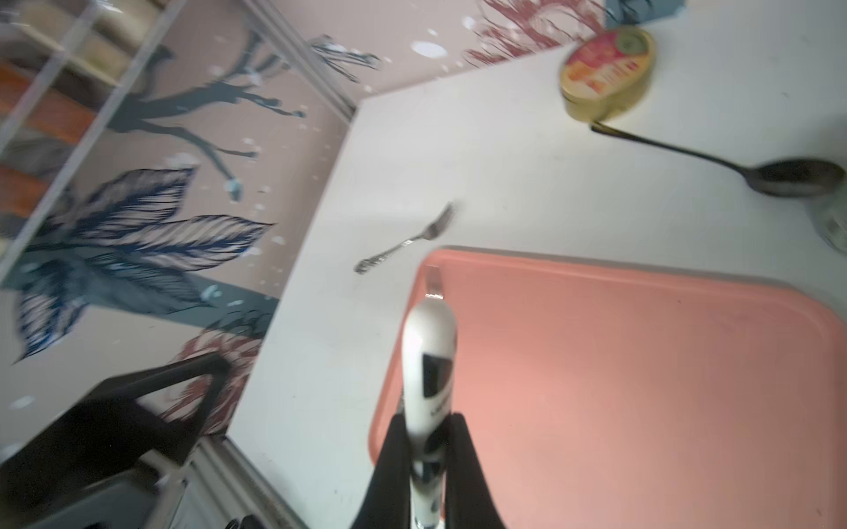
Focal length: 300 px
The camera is 342 mm above the work surface.
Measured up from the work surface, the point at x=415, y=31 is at 79 mm.
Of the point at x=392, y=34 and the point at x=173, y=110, the point at x=392, y=34 is lower.
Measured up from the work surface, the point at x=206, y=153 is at 192 mm.
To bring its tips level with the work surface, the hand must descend 249 mm.
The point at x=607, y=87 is 40 mm above the work surface.
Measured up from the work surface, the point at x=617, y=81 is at 40 mm.
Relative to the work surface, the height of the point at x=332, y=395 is 0 mm.
